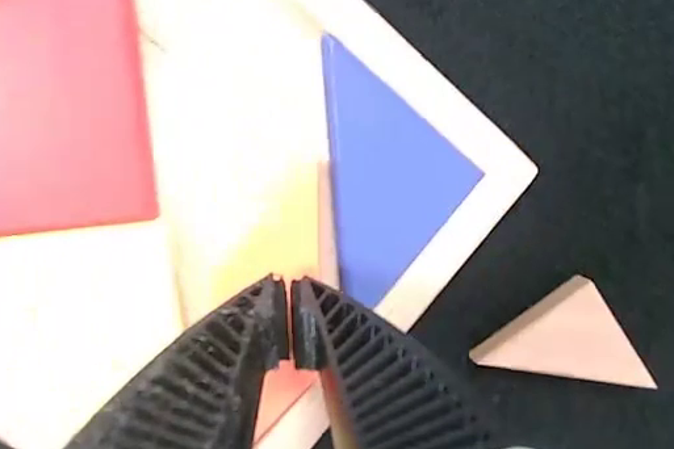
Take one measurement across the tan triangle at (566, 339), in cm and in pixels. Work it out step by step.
Real size ≈ 2.6 cm
Edges: (562, 376), (575, 276)
Size in pixels = √((575 - 562)² + (376 - 276)²) = 101 px
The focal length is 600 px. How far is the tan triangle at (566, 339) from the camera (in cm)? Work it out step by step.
Depth = focal length · real size / size in pixels = 600 · 2.6 / 101 = 15.4 cm
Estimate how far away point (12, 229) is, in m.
0.130
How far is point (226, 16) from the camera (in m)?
0.132
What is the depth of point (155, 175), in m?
0.134
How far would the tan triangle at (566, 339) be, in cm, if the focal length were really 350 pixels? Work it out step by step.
Depth = focal length · real size / size in pixels = 350 · 2.6 / 101 = 9.0 cm
